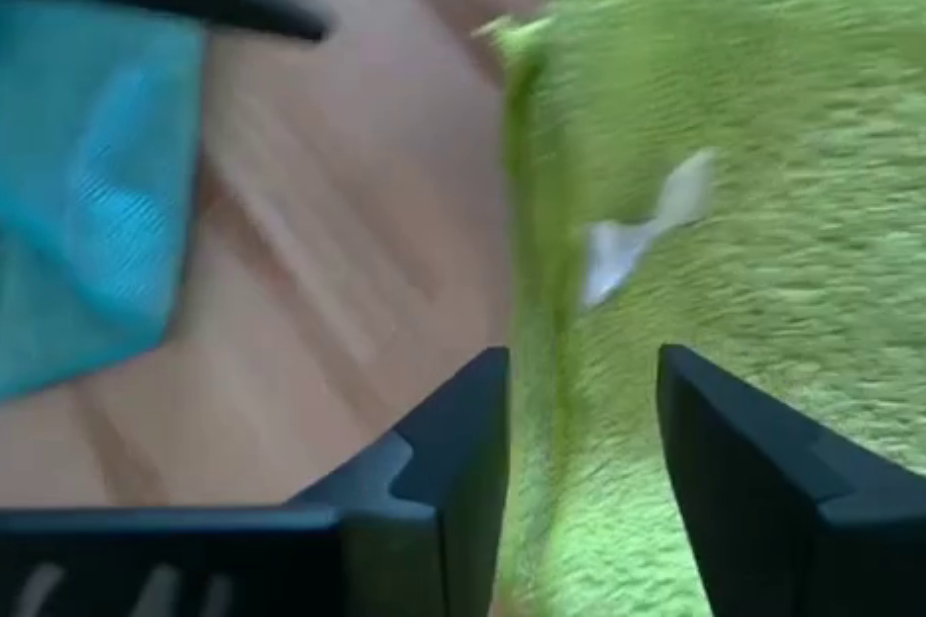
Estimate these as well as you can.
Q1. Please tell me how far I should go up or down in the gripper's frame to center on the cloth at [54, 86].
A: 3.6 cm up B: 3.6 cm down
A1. A

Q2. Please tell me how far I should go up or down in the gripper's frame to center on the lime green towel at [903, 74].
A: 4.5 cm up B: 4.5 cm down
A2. A

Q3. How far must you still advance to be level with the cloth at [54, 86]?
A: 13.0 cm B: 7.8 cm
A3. A

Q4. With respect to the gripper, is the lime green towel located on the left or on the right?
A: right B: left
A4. A

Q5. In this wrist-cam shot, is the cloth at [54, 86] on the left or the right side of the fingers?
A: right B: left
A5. B

